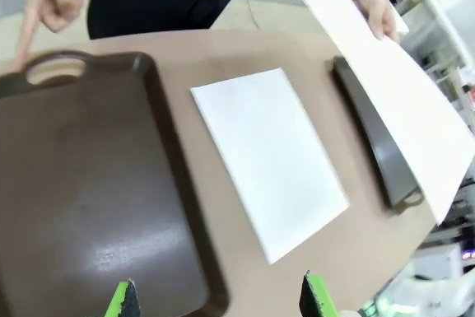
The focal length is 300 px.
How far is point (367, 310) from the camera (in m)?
0.743
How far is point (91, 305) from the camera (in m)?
0.322
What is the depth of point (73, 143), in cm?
34.9
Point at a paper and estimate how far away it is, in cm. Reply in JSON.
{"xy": [289, 188], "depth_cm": 49.0}
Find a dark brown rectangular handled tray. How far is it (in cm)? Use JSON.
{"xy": [82, 199], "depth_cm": 34.2}
